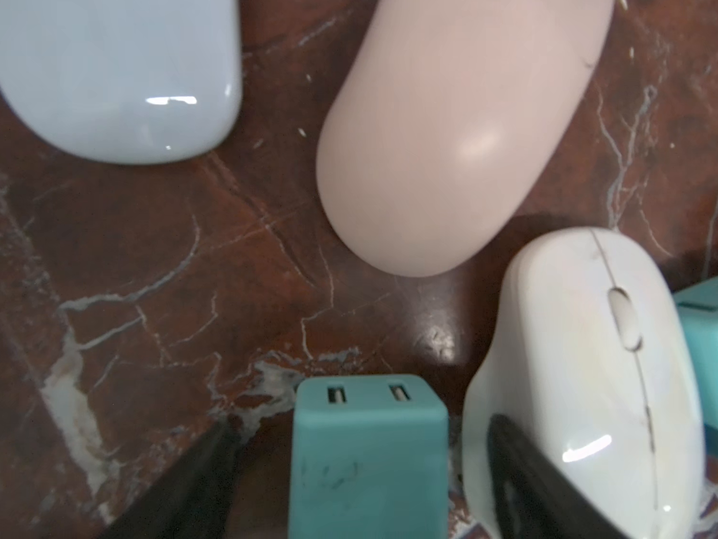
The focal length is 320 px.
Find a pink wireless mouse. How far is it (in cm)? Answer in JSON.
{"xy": [460, 94], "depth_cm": 6.8}
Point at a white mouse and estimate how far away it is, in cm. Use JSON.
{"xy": [109, 44], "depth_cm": 7.3}
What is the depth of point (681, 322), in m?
0.101
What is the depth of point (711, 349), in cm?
9.6
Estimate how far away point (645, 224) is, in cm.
11.6
